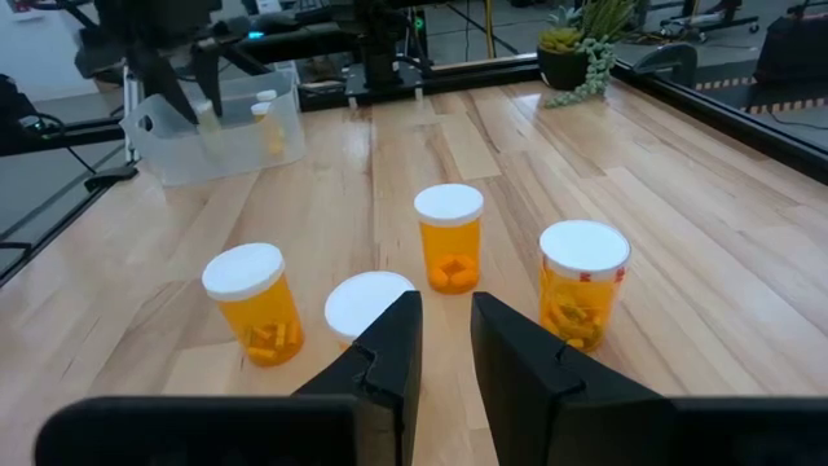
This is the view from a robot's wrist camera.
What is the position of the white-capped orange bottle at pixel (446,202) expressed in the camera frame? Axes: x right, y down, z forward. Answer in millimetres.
[25, -21, 272]
